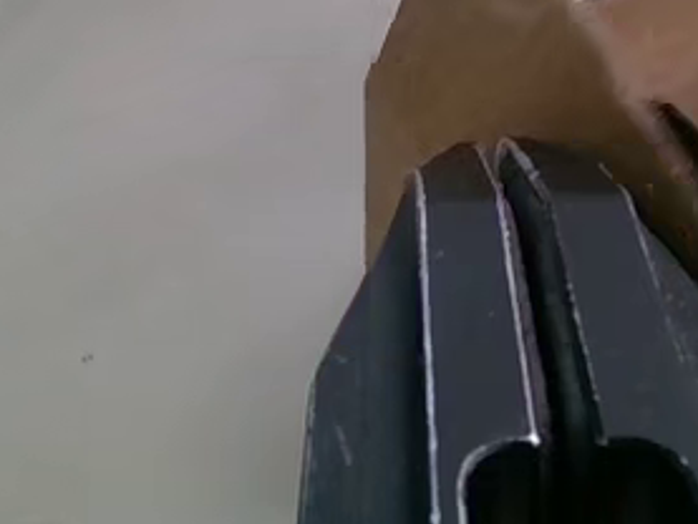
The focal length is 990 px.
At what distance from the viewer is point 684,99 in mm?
102

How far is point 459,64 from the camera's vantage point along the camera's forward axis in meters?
0.11

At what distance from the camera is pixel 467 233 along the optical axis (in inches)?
2.85

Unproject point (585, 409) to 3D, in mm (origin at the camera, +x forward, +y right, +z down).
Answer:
(62, 15, 9)

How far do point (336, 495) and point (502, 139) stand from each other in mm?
47

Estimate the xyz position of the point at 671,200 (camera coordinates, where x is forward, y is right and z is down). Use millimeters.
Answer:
(85, 28, -5)

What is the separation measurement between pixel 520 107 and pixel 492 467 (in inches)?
1.92

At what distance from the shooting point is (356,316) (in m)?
0.07

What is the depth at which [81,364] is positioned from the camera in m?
0.19

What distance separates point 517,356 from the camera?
64 mm

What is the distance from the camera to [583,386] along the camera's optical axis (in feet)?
0.21

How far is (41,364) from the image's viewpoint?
19.5cm

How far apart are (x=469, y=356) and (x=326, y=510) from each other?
13mm

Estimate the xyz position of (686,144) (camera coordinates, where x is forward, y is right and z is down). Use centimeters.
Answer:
(10.1, 3.5, -1.2)

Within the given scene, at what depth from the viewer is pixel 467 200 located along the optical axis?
7.7 cm
